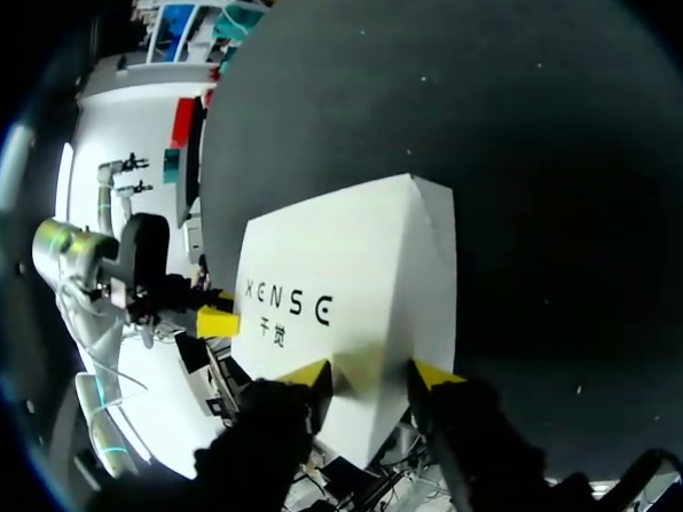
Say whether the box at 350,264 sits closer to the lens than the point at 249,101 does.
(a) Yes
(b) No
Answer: a
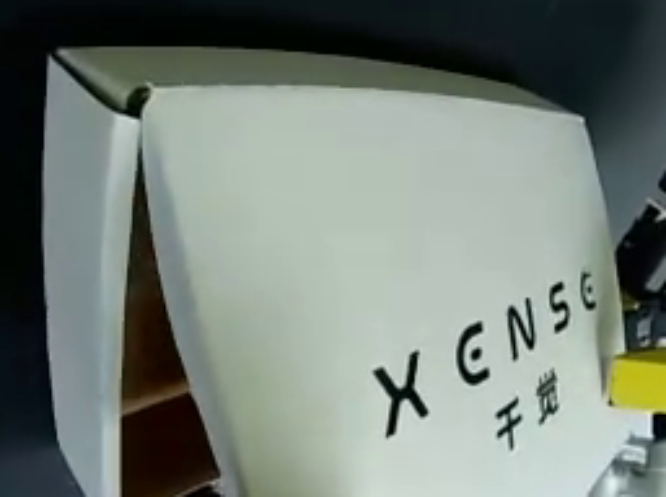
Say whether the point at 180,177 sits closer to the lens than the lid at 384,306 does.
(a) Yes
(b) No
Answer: a
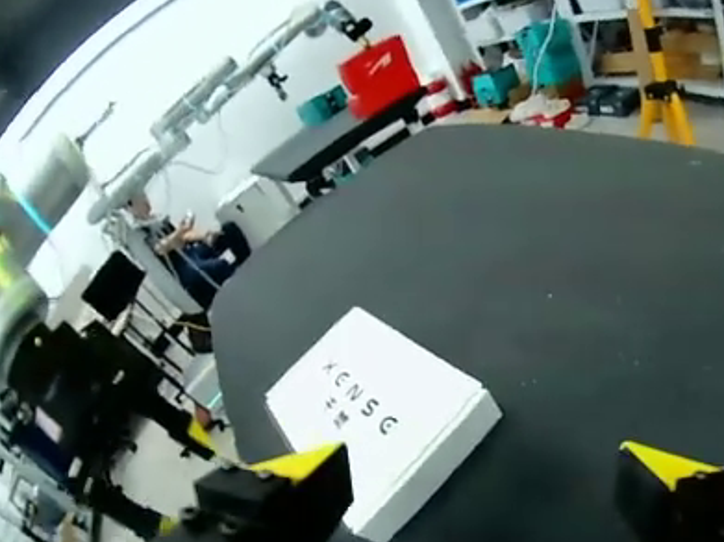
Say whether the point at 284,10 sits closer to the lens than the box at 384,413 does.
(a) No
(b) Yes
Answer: a
